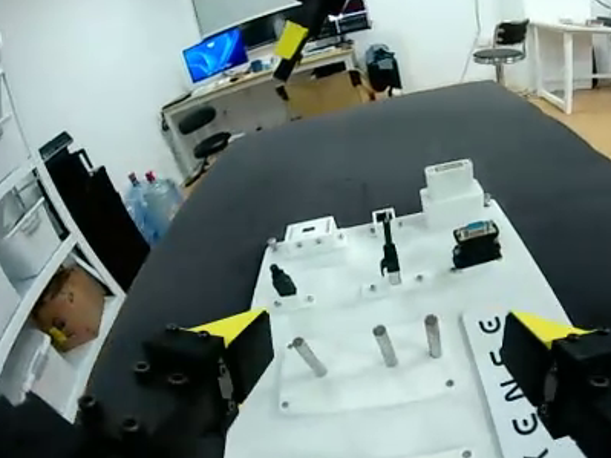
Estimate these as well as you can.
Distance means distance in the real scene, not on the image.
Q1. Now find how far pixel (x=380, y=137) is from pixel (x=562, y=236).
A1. 14.6 inches

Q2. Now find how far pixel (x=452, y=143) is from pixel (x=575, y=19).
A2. 108.2 inches

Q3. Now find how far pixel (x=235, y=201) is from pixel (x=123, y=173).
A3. 78.9 inches

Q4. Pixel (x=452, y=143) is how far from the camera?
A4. 17.2 inches

